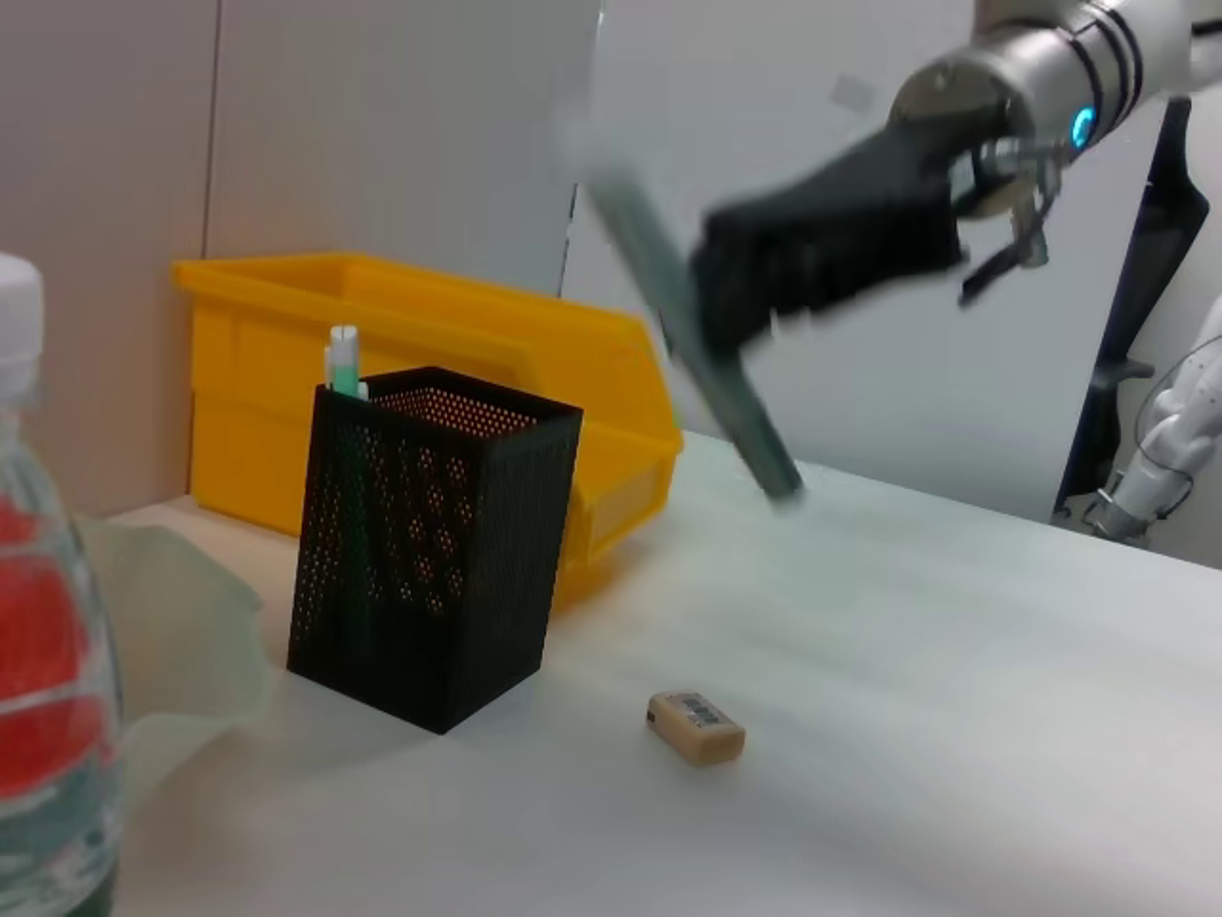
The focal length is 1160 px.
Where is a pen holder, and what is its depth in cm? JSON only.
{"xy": [440, 478], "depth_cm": 38.7}
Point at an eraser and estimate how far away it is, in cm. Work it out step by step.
Position in the image: (694, 726)
Endpoints: (656, 695), (732, 759)
Size in the image = √((732 - 656)² + (759 - 695)²) = 99 px
Physical size ≈ 3.5 cm
Depth = focal length · physical size / size in the image = 1160 · 3.5 / 99 = 41.0 cm
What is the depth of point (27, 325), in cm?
16.9
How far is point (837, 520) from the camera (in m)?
0.730
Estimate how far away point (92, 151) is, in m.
0.487
